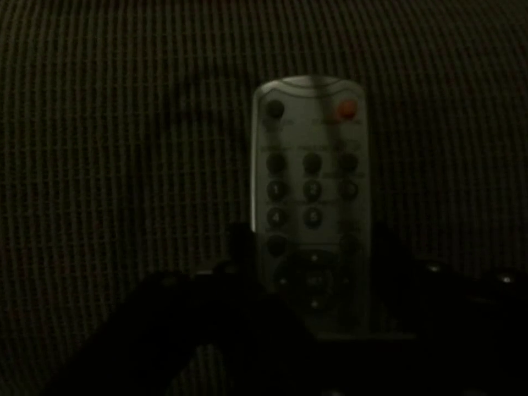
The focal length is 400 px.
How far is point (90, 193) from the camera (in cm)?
18.8
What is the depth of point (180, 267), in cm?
18.7
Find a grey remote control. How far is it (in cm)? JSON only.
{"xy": [312, 205], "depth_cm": 15.5}
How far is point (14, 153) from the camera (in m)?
0.189
